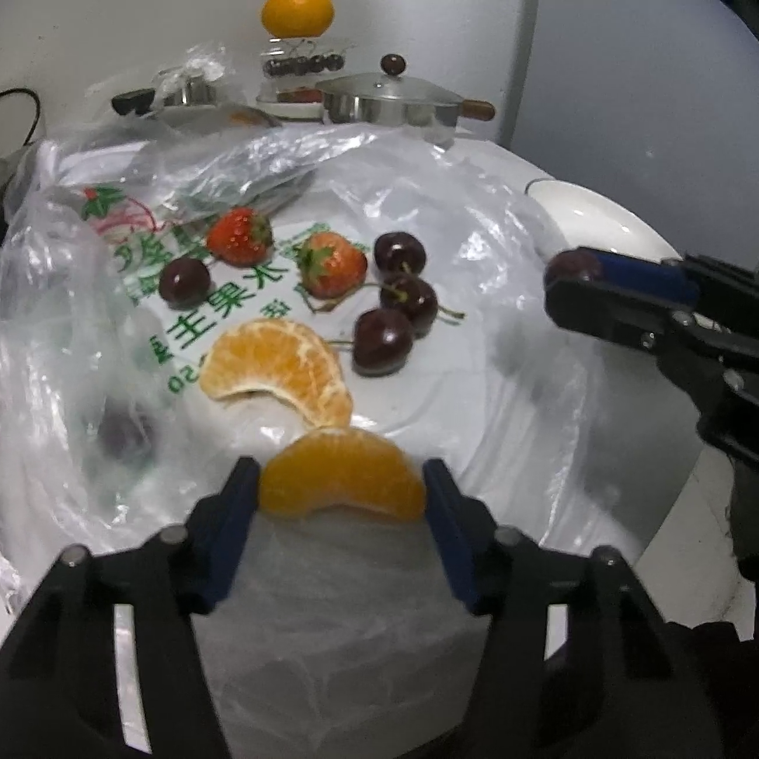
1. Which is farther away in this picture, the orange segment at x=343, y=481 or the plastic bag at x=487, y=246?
plastic bag
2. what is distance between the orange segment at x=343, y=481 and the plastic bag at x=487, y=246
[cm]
14.7
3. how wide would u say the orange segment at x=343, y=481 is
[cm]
2.6
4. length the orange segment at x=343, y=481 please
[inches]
2.0
